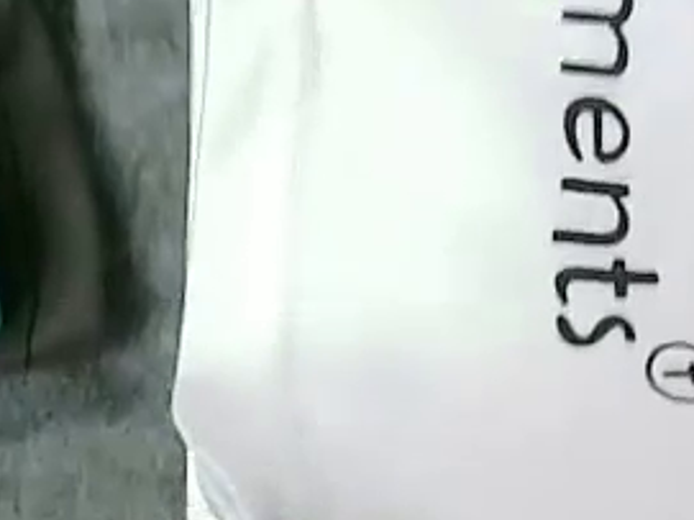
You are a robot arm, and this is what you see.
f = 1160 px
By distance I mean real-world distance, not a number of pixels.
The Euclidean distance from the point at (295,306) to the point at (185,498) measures 0.038 m.
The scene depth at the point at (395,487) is 0.181 m.
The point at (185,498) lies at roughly 0.193 m from the camera.
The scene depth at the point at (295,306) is 0.188 m.
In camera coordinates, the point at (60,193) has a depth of 0.186 m.
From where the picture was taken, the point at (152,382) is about 0.196 m away.
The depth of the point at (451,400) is 0.185 m.
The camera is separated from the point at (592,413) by 0.186 m.
